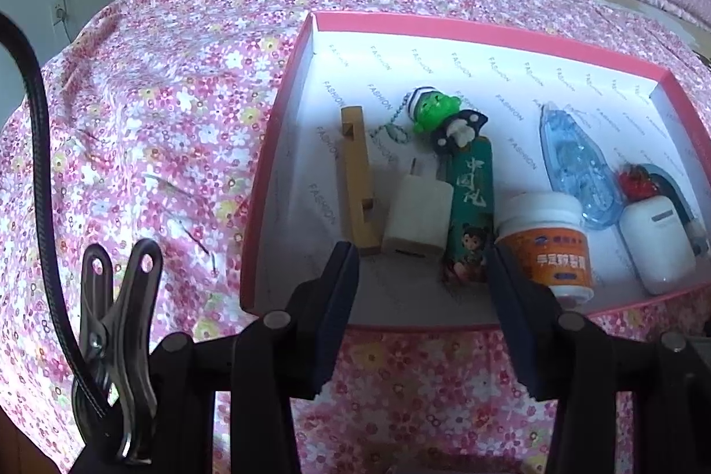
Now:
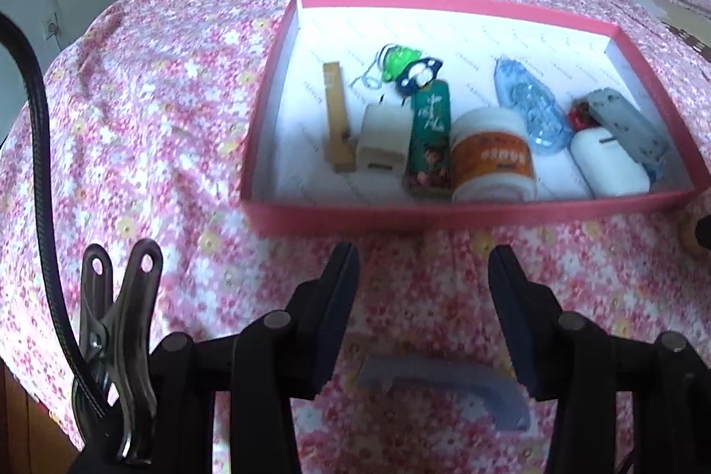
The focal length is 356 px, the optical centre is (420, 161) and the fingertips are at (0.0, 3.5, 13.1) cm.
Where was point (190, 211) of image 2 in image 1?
[182, 295]
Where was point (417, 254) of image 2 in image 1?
[449, 357]
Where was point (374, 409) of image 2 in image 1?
out of view
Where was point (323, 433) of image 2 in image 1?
out of view
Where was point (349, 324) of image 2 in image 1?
[370, 432]
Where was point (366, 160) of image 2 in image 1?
[394, 246]
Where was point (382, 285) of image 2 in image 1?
[407, 391]
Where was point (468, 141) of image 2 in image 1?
[521, 236]
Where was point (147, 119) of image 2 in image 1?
[131, 165]
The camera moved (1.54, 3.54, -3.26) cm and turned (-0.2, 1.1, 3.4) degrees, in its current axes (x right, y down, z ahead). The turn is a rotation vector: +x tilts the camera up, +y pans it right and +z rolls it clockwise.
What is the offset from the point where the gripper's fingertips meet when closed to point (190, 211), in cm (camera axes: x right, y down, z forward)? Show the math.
Match in image 1: (182, 295)
Lens distortion: too large to triangulate
Depth: about 14.4 cm
Right of the camera: about -11.1 cm
Down from the camera: about 2.4 cm
From the fingertips = (right, down, depth) - fingertips = (-11.1, 2.4, 14.4) - (0.0, 3.5, 13.1) = (-11.1, -1.1, 1.3) cm
If I closed now, would that point be between the fingertips? no
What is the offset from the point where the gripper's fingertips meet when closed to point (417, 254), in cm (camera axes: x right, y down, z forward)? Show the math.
Match in image 1: (449, 357)
Lens distortion: too large to triangulate
Depth: about 16.4 cm
Right of the camera = (x - centre x) * depth / focal length = (417 - 420) * 16.4 / 356 = -0.1 cm
Down from the camera = (y - centre y) * depth / focal length = (254 - 161) * 16.4 / 356 = 4.3 cm
From the fingertips = (right, down, depth) - fingertips = (-0.1, 4.3, 16.4) - (0.0, 3.5, 13.1) = (-0.1, 0.8, 3.3) cm
If I closed now, would that point be between the fingertips? no
